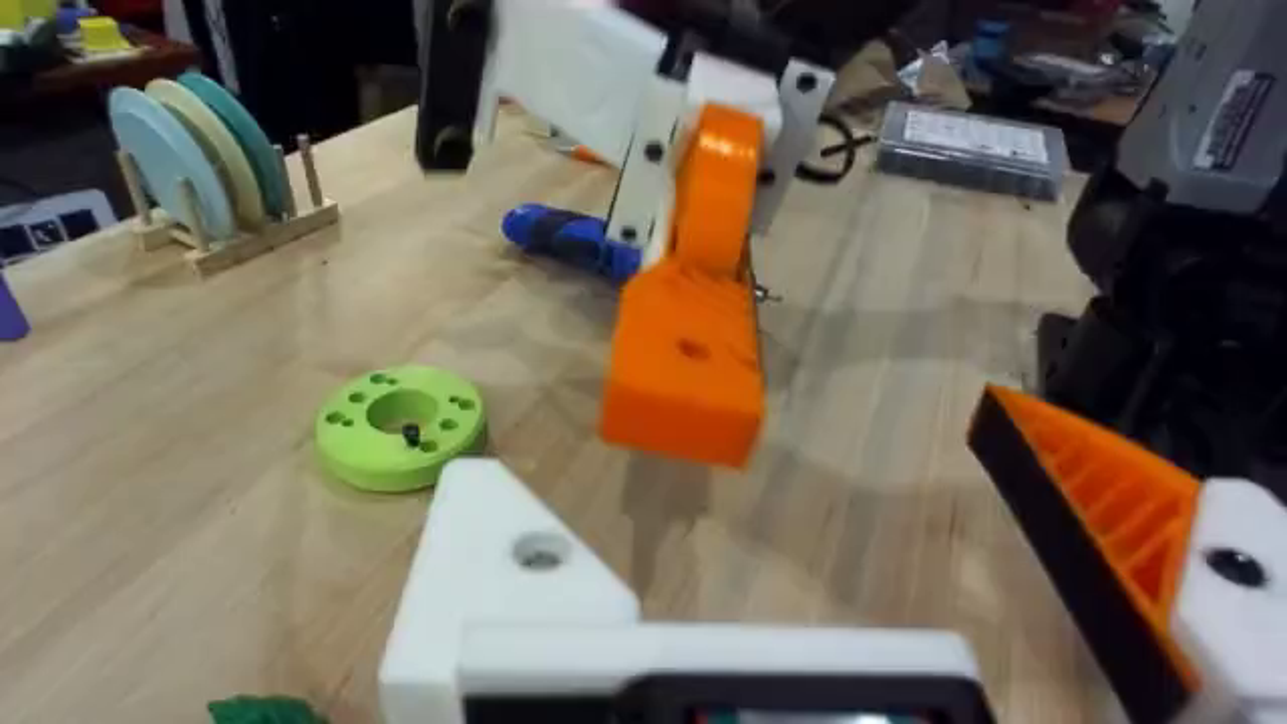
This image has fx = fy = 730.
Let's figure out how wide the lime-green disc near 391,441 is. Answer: I'd say 8.6cm.
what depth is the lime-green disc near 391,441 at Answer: The depth is 37.9cm.
